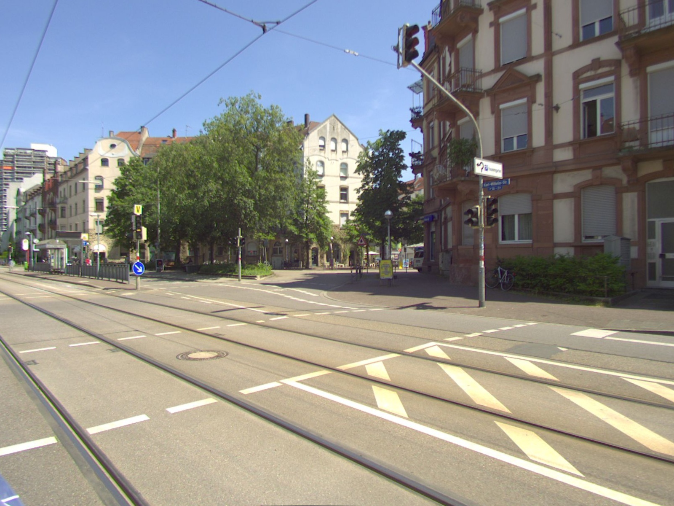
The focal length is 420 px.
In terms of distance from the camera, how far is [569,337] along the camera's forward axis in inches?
319

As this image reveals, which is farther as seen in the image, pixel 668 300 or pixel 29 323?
pixel 668 300

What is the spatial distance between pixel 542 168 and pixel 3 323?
18358mm

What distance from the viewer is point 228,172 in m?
31.3

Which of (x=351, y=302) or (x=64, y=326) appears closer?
(x=64, y=326)

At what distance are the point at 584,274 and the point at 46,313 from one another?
15.6 m

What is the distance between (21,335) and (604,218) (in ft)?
59.4

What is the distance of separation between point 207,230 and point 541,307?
29242mm

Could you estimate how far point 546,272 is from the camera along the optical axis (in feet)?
47.8

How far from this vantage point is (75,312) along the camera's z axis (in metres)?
11.5

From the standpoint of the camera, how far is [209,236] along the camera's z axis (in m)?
36.7

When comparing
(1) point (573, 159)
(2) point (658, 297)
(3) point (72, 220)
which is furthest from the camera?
(3) point (72, 220)

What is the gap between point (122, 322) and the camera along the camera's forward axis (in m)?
9.64

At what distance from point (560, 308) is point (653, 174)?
6.66 metres

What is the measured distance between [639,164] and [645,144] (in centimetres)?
107

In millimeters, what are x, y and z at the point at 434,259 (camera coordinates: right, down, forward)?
(7325, 502, 32437)

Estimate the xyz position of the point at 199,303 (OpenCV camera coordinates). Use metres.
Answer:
(-4.55, 1.62, 13.59)

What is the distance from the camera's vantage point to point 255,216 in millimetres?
29370

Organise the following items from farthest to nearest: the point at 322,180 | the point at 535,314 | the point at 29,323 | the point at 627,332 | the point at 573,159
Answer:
the point at 322,180, the point at 573,159, the point at 535,314, the point at 29,323, the point at 627,332

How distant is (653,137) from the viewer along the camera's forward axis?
1506 centimetres

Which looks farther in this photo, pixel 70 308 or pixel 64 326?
pixel 70 308

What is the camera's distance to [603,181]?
51.7 ft

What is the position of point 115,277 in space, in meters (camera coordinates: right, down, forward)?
(-12.85, 1.37, 23.53)
